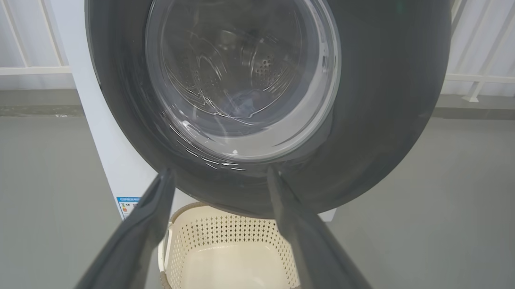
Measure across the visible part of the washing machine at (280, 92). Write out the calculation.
Physical size ≈ 52.2 cm
Edges: (78, 92), (439, 92)
Size in the image = 439 - 78 = 361 px
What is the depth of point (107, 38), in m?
0.346
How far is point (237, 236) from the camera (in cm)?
57.2
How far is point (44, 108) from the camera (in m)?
1.054
